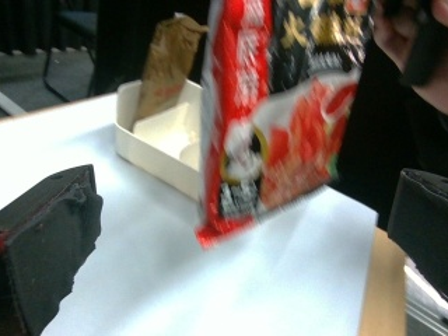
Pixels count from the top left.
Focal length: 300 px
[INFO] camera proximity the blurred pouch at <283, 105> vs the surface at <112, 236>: the blurred pouch at <283, 105>
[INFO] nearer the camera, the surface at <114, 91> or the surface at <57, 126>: the surface at <57, 126>
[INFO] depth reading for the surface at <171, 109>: 43.9cm
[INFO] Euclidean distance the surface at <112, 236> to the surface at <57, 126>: 22.2cm
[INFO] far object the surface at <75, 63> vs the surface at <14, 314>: the surface at <75, 63>
